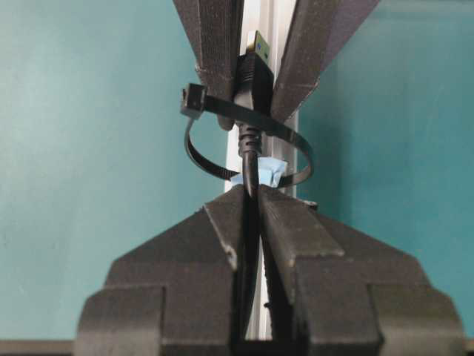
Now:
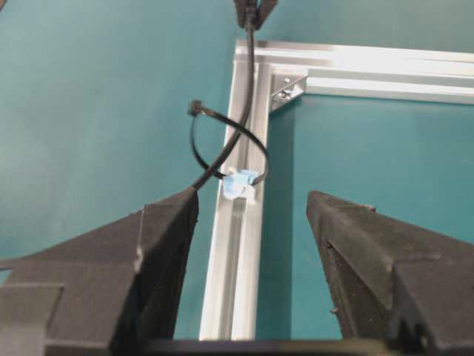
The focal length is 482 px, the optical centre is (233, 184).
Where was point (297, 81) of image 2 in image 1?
out of view
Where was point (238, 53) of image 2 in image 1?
out of view
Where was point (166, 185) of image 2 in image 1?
[144, 152]
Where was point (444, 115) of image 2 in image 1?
out of view
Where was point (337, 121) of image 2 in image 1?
[403, 27]
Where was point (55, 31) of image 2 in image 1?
out of view
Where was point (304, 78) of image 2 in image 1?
out of view
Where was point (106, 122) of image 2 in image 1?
[46, 42]
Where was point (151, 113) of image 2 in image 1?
[113, 22]
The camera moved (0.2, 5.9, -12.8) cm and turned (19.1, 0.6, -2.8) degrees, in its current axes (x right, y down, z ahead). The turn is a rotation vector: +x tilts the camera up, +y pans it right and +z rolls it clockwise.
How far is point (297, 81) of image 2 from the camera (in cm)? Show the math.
In image 1: out of view, so can't triangulate
Depth ≈ 39.1 cm
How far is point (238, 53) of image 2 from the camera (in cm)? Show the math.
In image 1: out of view, so can't triangulate
Depth ≈ 41.8 cm
